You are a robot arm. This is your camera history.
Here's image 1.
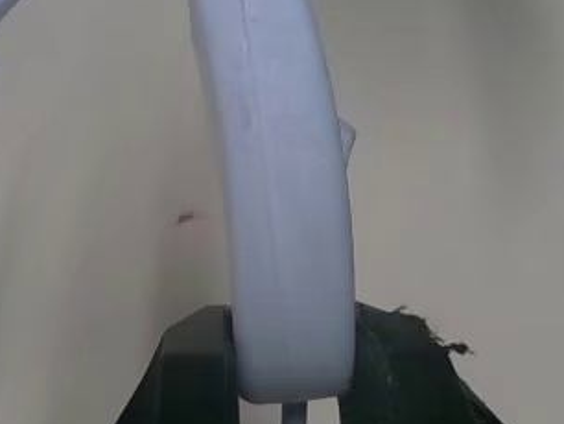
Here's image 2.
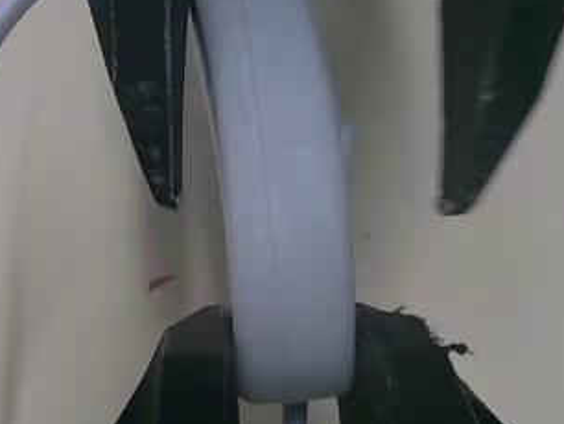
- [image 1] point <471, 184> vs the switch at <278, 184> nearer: the switch at <278, 184>
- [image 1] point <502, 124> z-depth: 0.227 m
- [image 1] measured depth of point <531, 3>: 0.255 m
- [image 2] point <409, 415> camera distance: 0.068 m
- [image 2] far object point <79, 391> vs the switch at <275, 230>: point <79, 391>
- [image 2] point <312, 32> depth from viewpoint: 0.086 m
